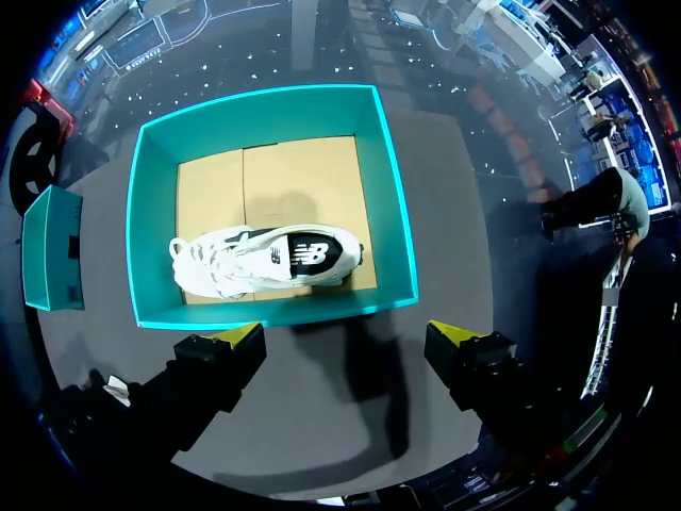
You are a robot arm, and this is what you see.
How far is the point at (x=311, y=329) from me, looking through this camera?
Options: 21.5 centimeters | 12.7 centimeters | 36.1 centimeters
36.1 centimeters

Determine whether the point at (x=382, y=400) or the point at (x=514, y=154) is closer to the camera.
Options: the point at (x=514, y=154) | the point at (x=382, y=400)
the point at (x=382, y=400)

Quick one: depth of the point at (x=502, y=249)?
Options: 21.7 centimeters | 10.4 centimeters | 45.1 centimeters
45.1 centimeters

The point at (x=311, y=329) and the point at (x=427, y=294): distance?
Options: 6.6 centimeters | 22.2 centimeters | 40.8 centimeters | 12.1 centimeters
22.2 centimeters

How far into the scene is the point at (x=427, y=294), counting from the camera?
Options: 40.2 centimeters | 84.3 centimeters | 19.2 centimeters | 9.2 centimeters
40.2 centimeters

